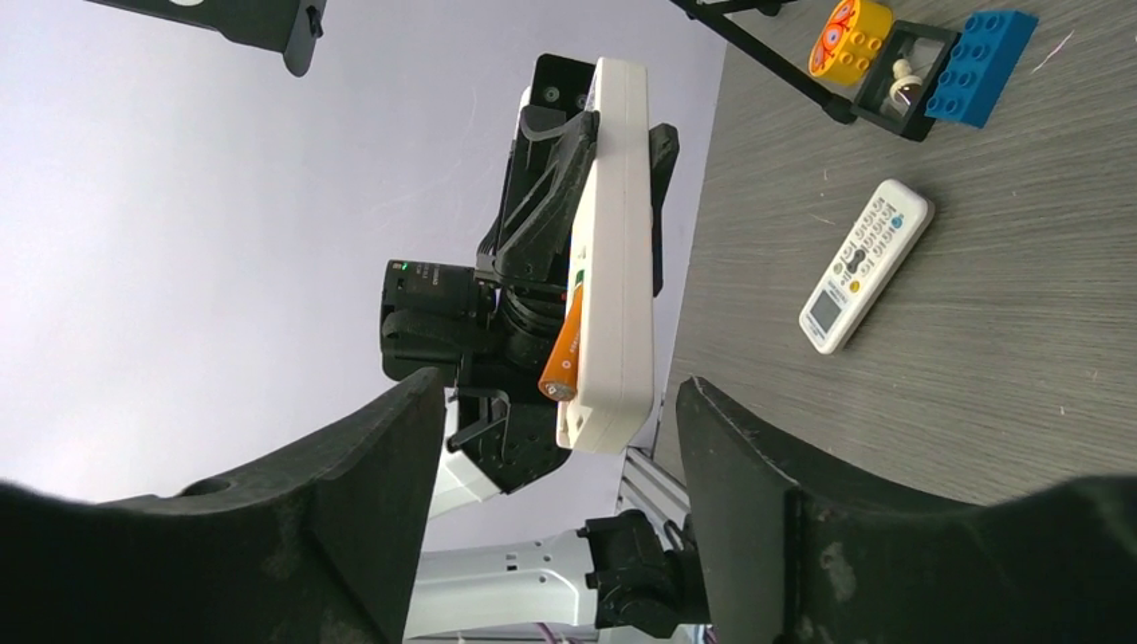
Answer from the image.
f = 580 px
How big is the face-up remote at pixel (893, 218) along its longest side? ~13.1 cm.
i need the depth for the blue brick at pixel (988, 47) ~34.6 cm.
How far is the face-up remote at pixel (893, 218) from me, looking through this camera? ~39.4 cm.
